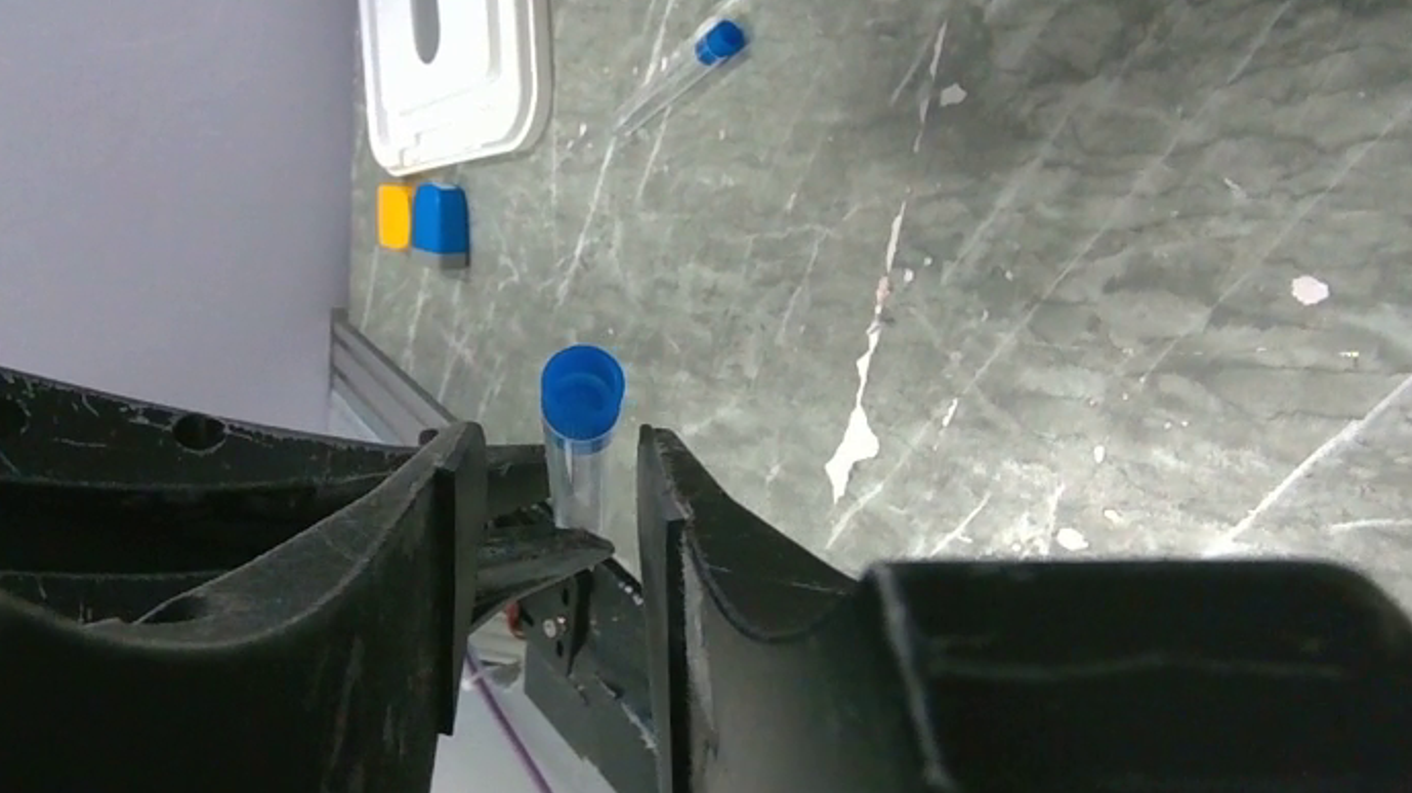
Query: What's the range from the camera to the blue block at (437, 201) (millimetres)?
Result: The camera is 547 mm from the blue block at (437, 201).
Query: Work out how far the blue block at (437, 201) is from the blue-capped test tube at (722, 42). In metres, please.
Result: My estimate is 0.249 m.
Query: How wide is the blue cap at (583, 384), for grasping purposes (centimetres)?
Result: 1.3 cm, roughly.
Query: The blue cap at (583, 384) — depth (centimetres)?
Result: About 13.6 cm.
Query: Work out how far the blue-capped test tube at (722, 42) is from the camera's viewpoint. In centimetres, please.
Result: It's 34.8 cm away.
